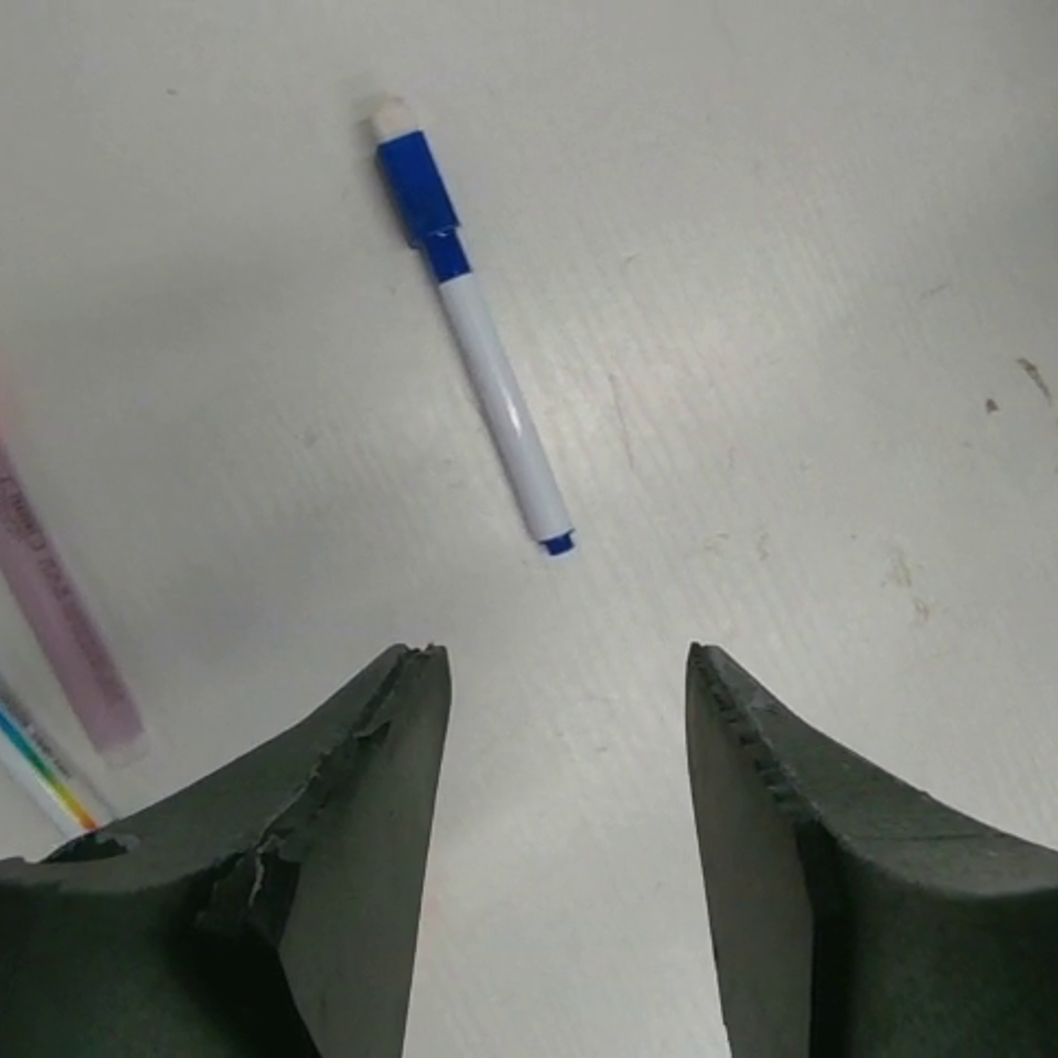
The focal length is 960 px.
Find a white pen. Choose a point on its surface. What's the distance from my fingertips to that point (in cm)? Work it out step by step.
Where the fingertips would meet: at (562, 655), depth ≈ 14.9 cm
White pen: at (406, 164), depth ≈ 21.5 cm
Forward = object depth - fingertip depth = 21.5 - 14.9 = 6.6 cm
Right of the fingertips ≈ -3.6 cm
Down from the fingertips ≈ -10.2 cm
Total distance = √(forward² + right² + down²) = √(6.6² + (-3.6)² + (-10.2)²) = 12.7 cm
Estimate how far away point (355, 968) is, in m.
0.090
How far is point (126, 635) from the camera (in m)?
0.225
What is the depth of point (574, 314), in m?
0.239
